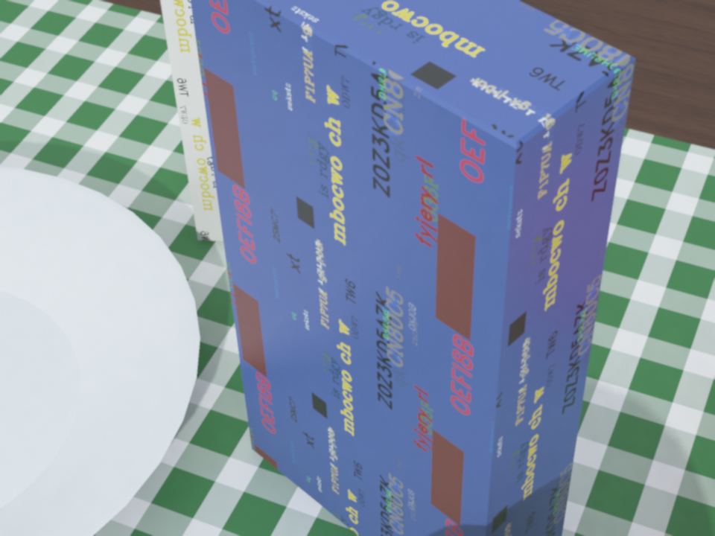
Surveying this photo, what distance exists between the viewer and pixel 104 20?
0.576 m

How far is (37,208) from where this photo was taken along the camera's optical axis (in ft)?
1.529

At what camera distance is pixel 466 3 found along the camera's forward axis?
272 mm

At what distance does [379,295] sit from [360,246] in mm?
13

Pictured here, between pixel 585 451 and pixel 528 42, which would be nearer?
pixel 528 42

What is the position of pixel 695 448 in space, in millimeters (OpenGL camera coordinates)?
(104, -56, -410)

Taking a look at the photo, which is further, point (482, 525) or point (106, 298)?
point (106, 298)

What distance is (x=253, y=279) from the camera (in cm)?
34.8

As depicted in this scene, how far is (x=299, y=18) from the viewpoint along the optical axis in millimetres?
270

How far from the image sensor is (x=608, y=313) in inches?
17.71

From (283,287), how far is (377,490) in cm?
6.6

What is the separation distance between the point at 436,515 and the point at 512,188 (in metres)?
0.126

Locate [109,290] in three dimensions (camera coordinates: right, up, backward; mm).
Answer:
(-83, -8, -446)

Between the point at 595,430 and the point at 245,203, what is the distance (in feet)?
0.493

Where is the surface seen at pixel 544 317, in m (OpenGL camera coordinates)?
(0.041, -0.011, -0.290)

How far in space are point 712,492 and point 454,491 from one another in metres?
0.107

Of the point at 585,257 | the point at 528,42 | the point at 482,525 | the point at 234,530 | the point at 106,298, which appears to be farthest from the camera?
the point at 106,298

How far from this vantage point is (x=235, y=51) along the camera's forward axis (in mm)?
292

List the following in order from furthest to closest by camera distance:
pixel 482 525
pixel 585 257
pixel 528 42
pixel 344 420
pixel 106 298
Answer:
pixel 106 298 → pixel 344 420 → pixel 482 525 → pixel 585 257 → pixel 528 42

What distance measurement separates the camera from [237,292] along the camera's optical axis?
0.359 m

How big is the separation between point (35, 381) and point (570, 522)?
175mm

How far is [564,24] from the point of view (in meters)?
0.266

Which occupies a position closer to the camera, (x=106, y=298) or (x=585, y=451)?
(x=585, y=451)
